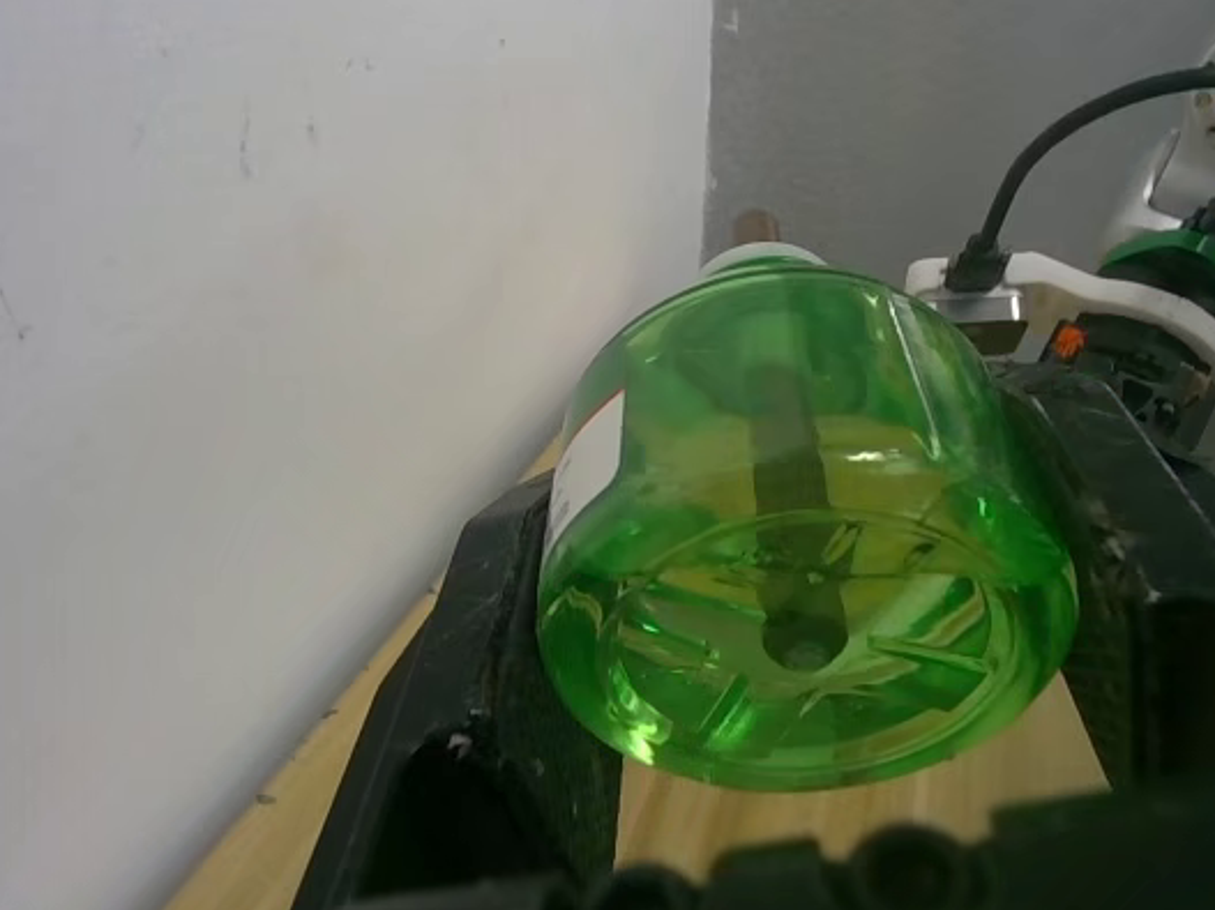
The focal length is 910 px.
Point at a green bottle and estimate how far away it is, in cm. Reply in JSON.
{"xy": [808, 572], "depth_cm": 7.2}
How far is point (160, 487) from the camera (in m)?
0.29
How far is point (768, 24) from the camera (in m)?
0.69
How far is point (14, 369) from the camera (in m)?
0.23
